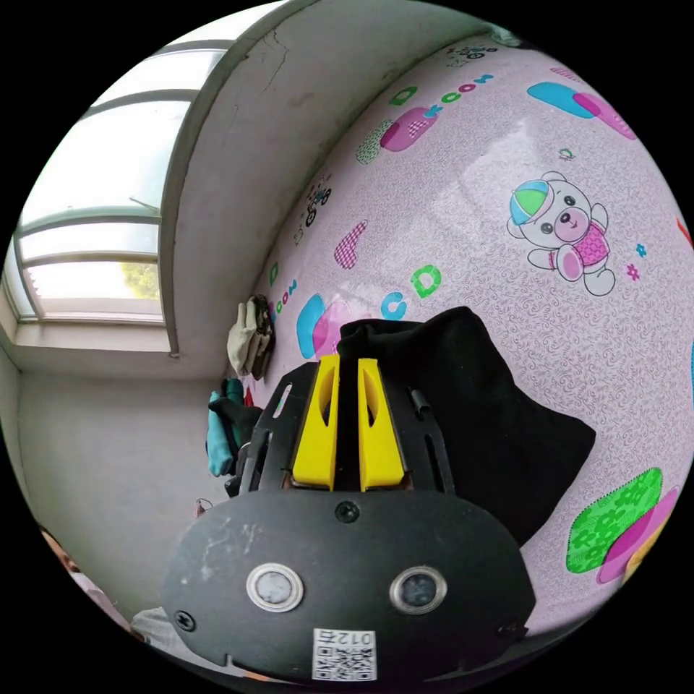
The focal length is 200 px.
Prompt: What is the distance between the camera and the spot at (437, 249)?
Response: ~24.6 cm.

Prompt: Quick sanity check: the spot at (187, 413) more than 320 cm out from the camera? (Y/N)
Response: N.

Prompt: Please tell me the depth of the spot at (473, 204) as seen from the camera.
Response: ~19.6 cm.

